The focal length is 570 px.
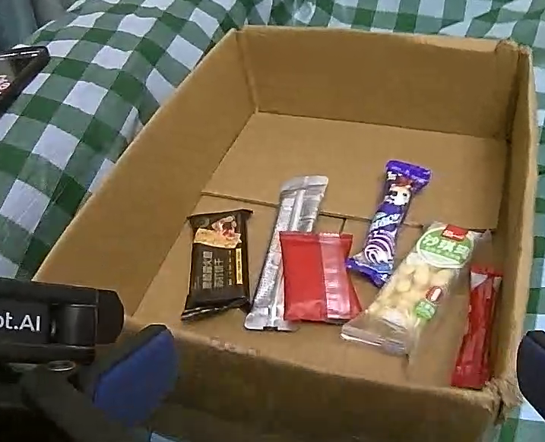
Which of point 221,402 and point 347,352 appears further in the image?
point 347,352

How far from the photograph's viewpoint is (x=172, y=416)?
0.357 m

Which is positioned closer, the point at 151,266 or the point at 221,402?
the point at 221,402

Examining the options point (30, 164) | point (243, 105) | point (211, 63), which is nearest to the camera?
point (30, 164)

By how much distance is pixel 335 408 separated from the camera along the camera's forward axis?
0.887 ft

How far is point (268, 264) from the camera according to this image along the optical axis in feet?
1.400

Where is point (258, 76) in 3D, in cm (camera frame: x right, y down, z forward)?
(-1.6, -14.5, 55.9)

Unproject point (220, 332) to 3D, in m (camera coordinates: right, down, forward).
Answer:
(-0.038, 0.079, 0.400)

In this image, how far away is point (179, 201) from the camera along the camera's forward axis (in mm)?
477

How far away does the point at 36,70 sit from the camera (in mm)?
458

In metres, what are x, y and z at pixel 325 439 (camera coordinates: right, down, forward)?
(0.027, 0.121, 0.299)

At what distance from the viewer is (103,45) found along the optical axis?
0.497 meters

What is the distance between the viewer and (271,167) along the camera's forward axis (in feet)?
1.710

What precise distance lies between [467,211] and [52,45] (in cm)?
40.7

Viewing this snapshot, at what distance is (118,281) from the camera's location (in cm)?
40.7

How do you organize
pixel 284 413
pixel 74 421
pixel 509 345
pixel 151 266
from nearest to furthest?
pixel 74 421
pixel 509 345
pixel 284 413
pixel 151 266

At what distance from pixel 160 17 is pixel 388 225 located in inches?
12.41

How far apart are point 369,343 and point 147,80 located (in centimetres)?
30.5

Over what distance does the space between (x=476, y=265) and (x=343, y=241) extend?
101 mm

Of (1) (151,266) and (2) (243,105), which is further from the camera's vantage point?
(2) (243,105)

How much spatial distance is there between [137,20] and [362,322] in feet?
1.209

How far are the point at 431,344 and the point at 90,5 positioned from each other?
0.473 metres

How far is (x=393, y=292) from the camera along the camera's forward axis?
0.365m
